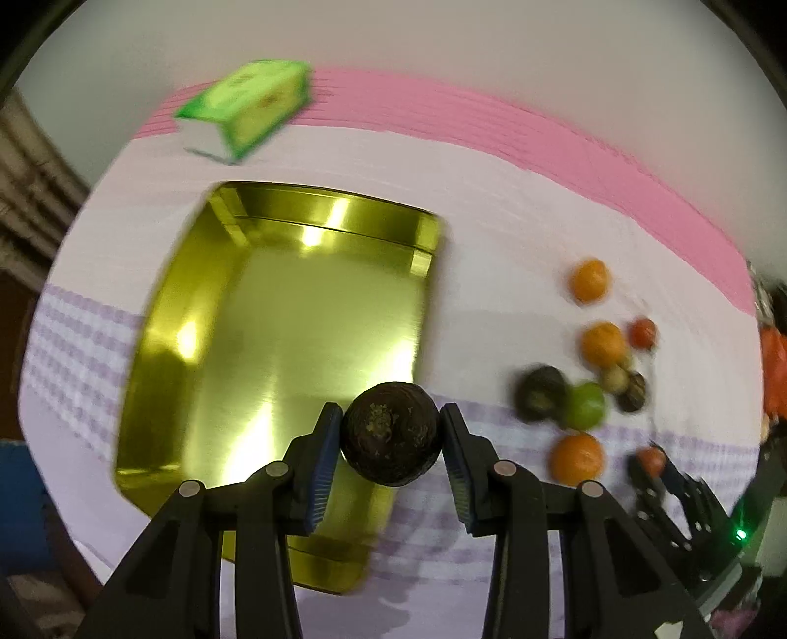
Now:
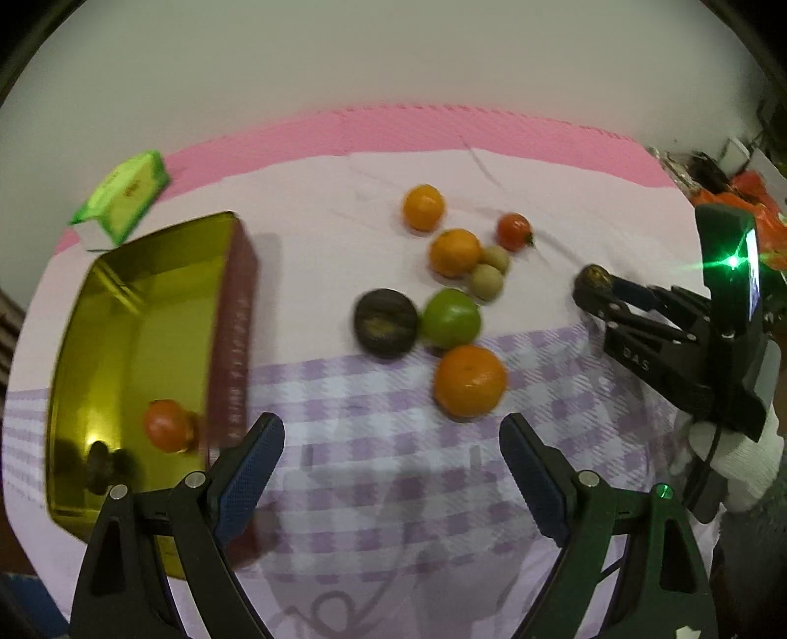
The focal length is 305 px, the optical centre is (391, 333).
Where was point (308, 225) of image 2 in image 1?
[483, 243]
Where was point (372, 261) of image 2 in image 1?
[536, 315]
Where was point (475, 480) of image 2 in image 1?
hidden
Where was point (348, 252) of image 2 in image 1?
[518, 295]
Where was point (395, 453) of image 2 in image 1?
hidden
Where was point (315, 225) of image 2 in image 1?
[490, 246]
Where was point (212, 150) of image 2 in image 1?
[366, 85]
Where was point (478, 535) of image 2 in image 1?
hidden
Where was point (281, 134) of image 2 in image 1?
[451, 104]
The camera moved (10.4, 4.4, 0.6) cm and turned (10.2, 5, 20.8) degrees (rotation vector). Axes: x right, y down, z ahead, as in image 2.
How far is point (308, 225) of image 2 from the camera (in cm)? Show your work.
In image 1: (483, 243)
Lens distortion: too large to triangulate
Depth by eye ~ 24.6 cm
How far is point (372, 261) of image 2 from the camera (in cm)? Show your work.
In image 1: (536, 315)
Lens distortion: too large to triangulate
Depth by eye ~ 22.7 cm
